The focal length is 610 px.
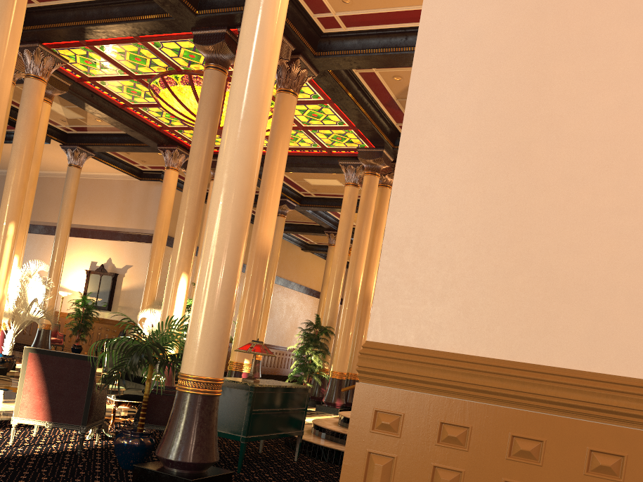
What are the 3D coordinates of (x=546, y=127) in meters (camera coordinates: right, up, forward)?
(0.99, 0.50, 2.76)

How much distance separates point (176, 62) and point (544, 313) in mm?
10949

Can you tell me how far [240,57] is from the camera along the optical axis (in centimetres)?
538

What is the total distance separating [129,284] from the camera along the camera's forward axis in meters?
20.9

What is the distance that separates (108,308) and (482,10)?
19874 mm

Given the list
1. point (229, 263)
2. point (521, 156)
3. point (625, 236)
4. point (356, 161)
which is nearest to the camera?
point (625, 236)

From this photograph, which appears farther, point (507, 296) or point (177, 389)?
point (177, 389)

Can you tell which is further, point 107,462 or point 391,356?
point 107,462

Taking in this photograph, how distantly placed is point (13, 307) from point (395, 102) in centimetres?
812

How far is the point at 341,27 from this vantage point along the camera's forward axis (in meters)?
9.89

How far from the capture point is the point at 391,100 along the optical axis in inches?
478

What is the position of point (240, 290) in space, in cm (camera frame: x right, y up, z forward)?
(-321, -200, 2473)

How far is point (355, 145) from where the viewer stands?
14.8 m

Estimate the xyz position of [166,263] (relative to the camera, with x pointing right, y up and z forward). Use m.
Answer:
(-5.11, -0.80, 20.84)

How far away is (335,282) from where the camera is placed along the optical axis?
14.6 metres

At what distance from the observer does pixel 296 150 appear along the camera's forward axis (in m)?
15.7

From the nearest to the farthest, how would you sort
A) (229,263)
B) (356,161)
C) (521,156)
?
(521,156)
(229,263)
(356,161)

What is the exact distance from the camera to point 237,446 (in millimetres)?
7127

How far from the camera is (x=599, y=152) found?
2633 millimetres

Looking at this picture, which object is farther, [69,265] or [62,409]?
[69,265]

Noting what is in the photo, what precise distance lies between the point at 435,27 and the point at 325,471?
15.6ft

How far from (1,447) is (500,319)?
481 centimetres

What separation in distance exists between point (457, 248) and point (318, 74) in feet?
28.1
